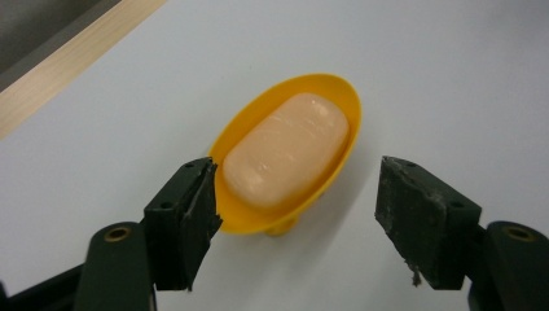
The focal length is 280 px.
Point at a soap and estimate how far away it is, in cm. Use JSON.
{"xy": [277, 161], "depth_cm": 18.6}
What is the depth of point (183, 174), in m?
0.086
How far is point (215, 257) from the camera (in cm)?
19.6
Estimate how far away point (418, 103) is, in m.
0.241
